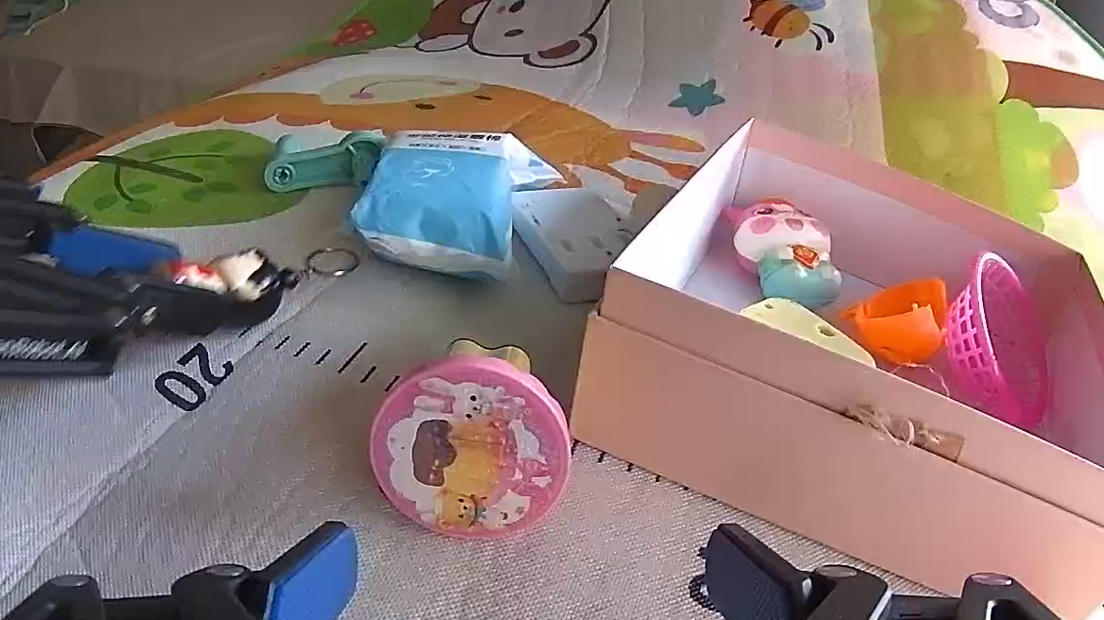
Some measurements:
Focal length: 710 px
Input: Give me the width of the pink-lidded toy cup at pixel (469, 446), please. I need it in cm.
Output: Maybe 5.7 centimeters.
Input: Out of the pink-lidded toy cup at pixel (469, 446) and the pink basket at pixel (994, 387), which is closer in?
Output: The pink-lidded toy cup sits closer.
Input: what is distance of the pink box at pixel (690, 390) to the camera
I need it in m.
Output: Its depth is about 0.211 meters.
